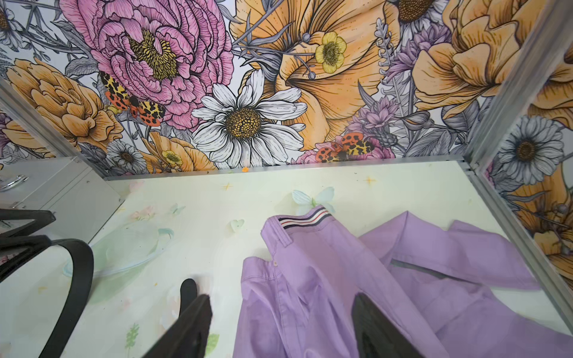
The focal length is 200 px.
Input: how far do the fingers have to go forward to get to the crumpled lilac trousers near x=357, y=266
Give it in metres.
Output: Around 0.138 m to go.
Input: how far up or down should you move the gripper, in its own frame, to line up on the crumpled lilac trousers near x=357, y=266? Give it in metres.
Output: Shift 0.125 m down.
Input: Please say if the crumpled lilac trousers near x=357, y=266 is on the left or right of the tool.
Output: Pretty sure it's right.
